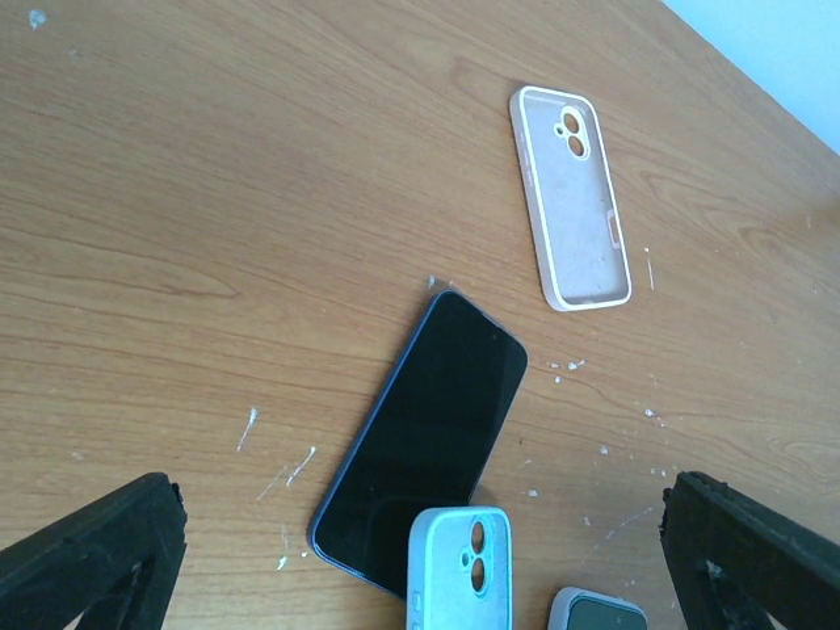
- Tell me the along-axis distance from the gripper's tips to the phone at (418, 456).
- 13 centimetres
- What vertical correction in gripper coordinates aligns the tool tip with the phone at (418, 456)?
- down 10 centimetres
